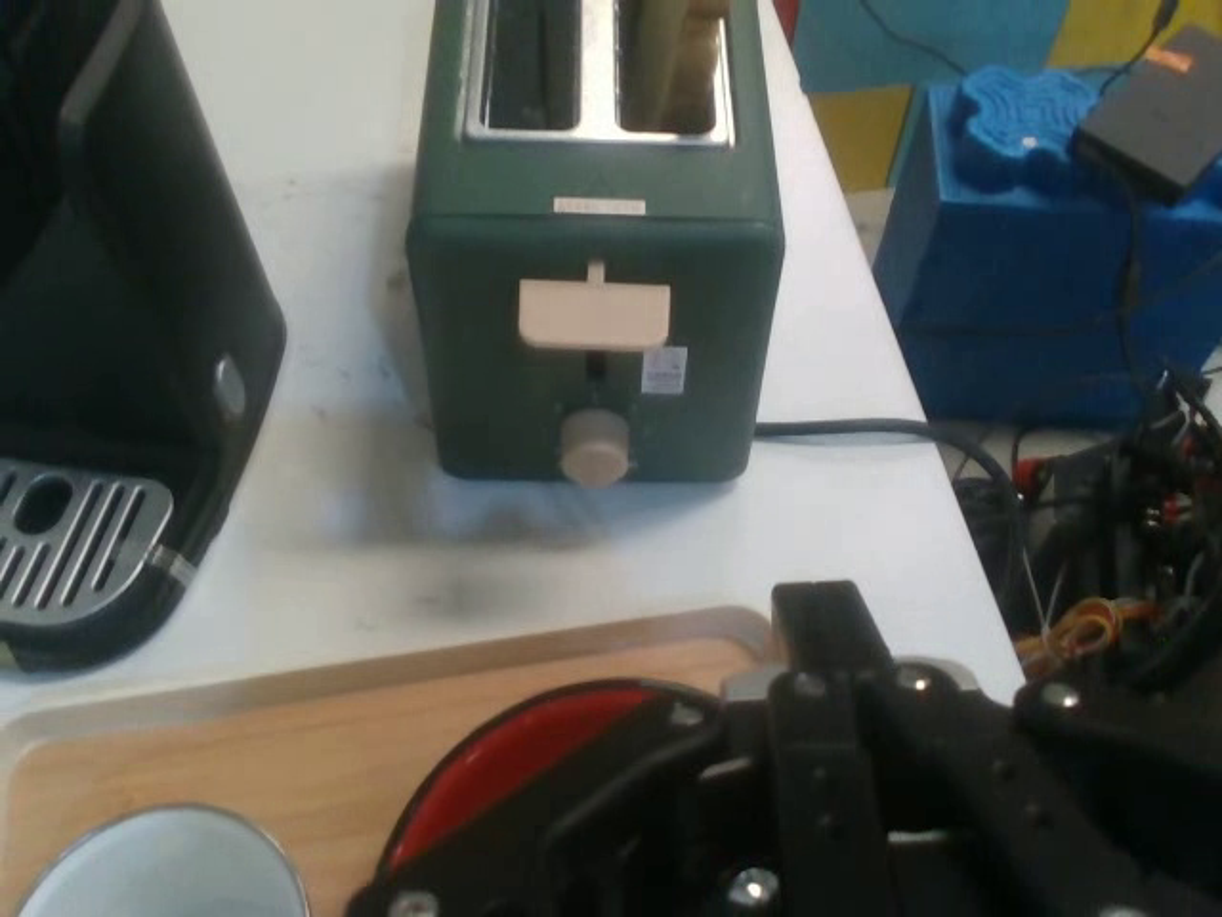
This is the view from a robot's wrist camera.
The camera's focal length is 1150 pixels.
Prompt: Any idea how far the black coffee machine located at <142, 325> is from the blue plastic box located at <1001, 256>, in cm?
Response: 81.0

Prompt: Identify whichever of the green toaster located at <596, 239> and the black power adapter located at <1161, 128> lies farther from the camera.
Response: black power adapter

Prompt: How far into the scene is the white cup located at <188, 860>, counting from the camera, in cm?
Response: 35.7

